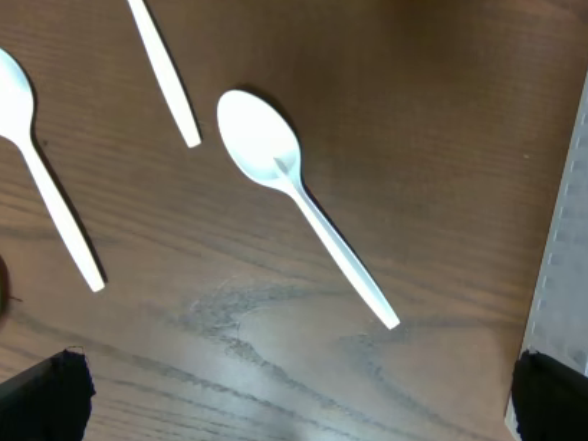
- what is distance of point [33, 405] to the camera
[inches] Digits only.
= 3.1
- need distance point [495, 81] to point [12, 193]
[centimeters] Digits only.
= 30.0
